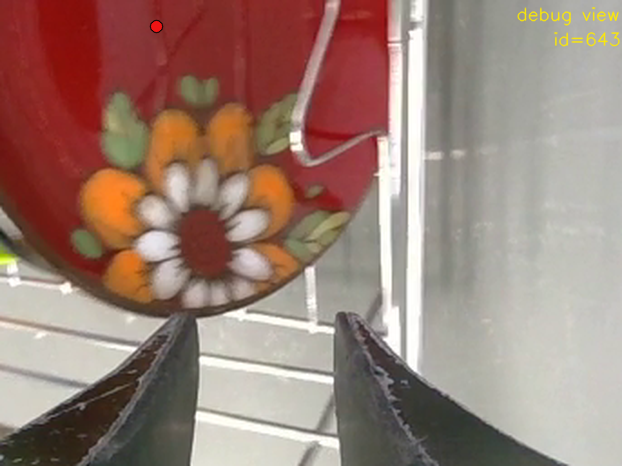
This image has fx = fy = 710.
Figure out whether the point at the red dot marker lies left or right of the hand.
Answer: For the point at the red dot marker, it's left.
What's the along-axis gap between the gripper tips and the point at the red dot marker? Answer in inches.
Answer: The point at the red dot marker is 3.0 inches ahead.
